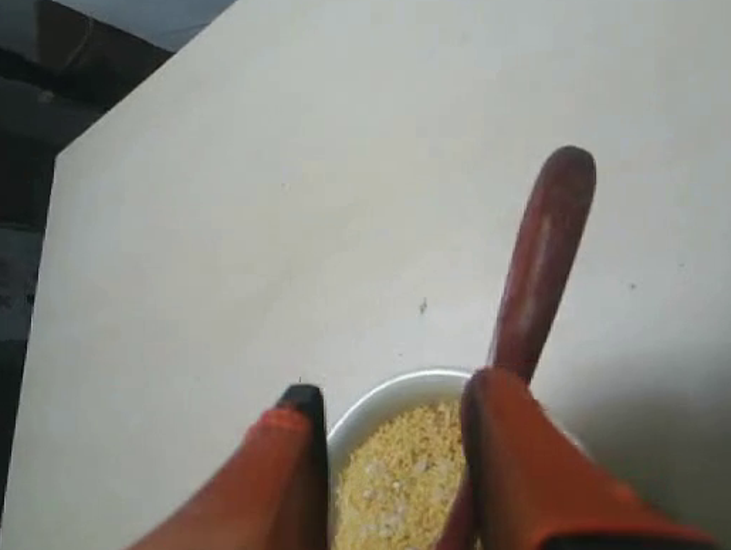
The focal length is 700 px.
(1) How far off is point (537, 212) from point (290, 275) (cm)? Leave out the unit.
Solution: 20.9
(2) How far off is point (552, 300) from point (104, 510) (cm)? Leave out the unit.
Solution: 40.2
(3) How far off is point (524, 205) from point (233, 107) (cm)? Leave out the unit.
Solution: 24.5
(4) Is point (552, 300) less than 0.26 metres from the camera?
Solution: yep
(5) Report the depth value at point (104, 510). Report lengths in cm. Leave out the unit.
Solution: 47.1
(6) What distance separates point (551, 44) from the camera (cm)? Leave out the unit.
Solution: 25.2
